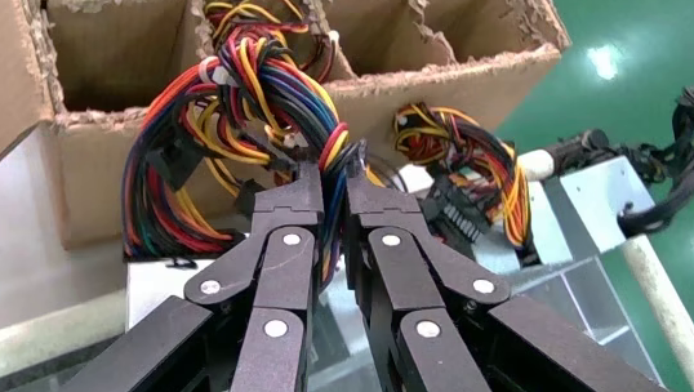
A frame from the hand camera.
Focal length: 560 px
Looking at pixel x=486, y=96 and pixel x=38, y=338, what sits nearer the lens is pixel x=38, y=338.
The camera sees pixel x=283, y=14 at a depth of 39.3 centimetres.
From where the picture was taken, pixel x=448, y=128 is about 38.7 centimetres away.
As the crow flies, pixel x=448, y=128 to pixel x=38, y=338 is 29.4 centimetres.
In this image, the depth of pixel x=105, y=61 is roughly 36.9 centimetres.
